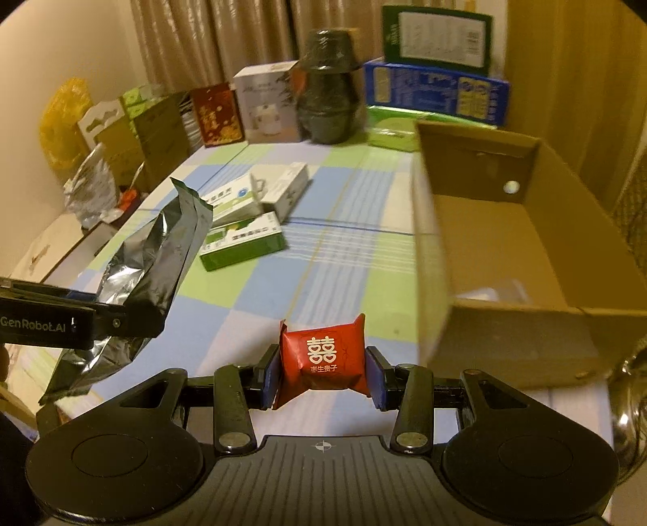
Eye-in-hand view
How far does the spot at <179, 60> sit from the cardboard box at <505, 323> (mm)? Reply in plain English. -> Between the cardboard box at <505, 323> and the spot at <179, 60>, the distance is 2089 mm.
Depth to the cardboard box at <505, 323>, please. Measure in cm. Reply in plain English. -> Measured from the camera, the cardboard box at <505, 323> is 17.0 cm away.
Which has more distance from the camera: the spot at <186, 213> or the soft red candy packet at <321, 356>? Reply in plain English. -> Measured from the camera, the farther of the soft red candy packet at <321, 356> and the spot at <186, 213> is the spot at <186, 213>.
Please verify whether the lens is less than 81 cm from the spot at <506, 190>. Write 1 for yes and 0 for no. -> 1
